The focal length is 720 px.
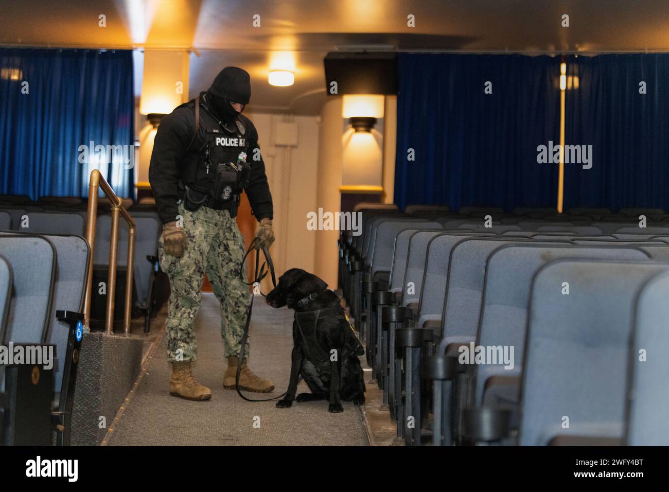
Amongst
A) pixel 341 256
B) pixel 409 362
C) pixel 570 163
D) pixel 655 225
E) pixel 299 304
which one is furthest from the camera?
pixel 570 163

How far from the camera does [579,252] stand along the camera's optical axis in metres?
1.78

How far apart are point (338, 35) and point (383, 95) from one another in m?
1.11

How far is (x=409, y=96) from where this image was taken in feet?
29.0

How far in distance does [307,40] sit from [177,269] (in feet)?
18.0

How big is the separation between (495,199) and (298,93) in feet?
11.1

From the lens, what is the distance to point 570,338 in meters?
1.39

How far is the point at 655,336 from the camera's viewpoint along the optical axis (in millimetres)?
1212

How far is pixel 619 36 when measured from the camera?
788 cm

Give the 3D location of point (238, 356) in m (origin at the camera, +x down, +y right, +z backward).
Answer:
(0.54, -0.47, -3.52)

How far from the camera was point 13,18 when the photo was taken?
771cm

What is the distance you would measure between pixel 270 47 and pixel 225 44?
534 millimetres

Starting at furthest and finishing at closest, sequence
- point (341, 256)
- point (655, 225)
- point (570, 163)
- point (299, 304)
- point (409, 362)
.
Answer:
point (570, 163) → point (341, 256) → point (655, 225) → point (299, 304) → point (409, 362)

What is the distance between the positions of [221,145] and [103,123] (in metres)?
6.28

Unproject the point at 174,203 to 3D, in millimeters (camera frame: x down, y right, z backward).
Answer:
(-191, -712, -3197)

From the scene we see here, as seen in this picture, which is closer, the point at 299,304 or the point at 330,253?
the point at 299,304

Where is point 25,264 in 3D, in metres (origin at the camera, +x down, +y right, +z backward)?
(0.05, -0.81, -1.89)

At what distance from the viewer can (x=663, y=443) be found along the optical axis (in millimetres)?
1203

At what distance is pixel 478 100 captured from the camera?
8.82 metres

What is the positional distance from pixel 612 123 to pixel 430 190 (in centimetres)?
234

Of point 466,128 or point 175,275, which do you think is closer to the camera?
point 175,275

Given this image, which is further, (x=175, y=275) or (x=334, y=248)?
(x=334, y=248)

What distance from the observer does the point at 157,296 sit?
554 centimetres
